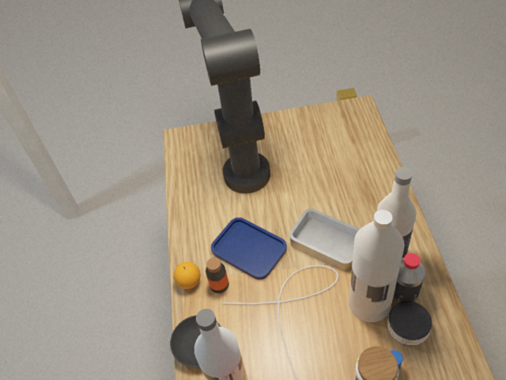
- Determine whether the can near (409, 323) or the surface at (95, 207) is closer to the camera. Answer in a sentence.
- Weighing the can near (409, 323) against the surface at (95, 207) for camera distance, the nearer is the can near (409, 323).
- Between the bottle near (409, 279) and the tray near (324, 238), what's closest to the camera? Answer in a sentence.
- For the bottle near (409, 279) versus the tray near (324, 238), closer to the camera is the bottle.
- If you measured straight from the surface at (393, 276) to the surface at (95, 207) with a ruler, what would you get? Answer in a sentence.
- Between the surface at (393, 276) and the surface at (95, 207), the distance is 1.9m.
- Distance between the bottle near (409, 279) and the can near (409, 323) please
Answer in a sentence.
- Taking depth into account, the bottle near (409, 279) and the can near (409, 323) are 0.1m apart.
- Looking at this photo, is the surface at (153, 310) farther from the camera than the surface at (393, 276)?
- yes
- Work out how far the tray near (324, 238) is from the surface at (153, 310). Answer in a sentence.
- As the crow flies, the tray near (324, 238) to the surface at (153, 310) is 1.2m.
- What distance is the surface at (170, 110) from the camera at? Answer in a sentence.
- In camera coordinates, the surface at (170, 110) has a depth of 3.0m.
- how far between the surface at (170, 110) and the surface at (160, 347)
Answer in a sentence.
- In the real scene, the surface at (170, 110) and the surface at (160, 347) are separated by 1.4m, point to point.
